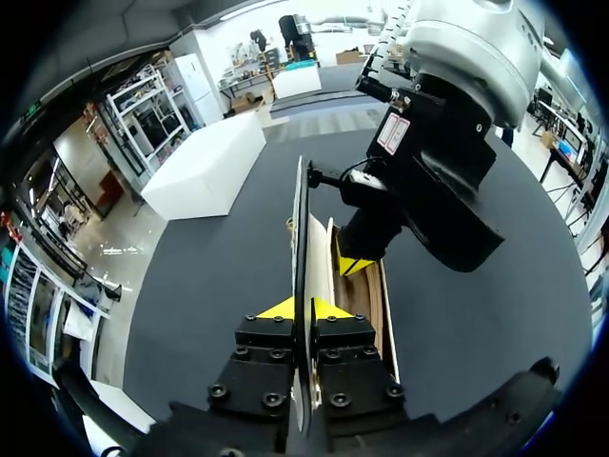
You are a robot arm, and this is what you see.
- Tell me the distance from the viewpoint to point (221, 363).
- Roughly 0.278 metres.
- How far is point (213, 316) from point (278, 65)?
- Roughly 5.781 metres.
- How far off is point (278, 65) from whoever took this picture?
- Roughly 4.013 metres.
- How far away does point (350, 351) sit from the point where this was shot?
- Roughly 0.073 metres.
